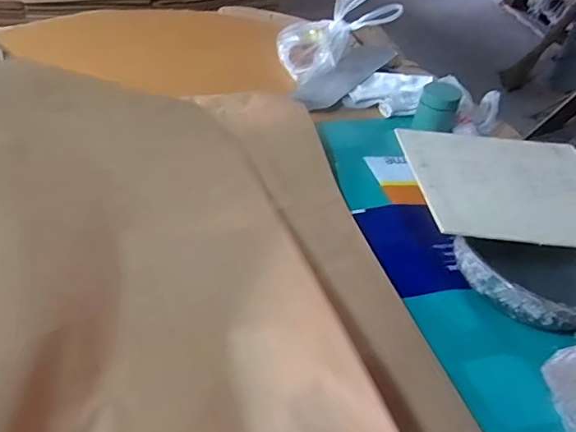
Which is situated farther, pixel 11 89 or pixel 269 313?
pixel 11 89

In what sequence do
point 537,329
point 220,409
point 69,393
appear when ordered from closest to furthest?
1. point 69,393
2. point 220,409
3. point 537,329

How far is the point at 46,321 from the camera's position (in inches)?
15.96

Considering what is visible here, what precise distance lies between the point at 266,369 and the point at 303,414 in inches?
2.08

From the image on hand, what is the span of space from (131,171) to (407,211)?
15.92 inches

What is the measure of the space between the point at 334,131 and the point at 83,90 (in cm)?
44.6

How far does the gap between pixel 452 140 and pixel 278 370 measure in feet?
1.626

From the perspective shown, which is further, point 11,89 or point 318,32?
point 318,32

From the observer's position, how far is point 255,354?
1.602 feet

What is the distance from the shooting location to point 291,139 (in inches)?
30.26

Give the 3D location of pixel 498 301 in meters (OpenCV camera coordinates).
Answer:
(0.247, 0.102, 0.646)

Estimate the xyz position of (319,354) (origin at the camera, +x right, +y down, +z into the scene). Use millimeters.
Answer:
(26, 127, 475)

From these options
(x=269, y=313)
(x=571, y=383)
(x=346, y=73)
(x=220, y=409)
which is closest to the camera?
(x=220, y=409)

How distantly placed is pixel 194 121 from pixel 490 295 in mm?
468

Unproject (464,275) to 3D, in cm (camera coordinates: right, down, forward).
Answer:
(22.1, 7.5, 68.3)

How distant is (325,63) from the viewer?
1047mm

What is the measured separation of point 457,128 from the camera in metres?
0.922

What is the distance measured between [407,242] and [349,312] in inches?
7.33

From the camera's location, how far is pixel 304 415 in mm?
447

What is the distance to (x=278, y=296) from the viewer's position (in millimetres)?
523

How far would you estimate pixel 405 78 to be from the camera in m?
1.082

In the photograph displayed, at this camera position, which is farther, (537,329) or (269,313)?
(537,329)

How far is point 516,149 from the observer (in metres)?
0.811
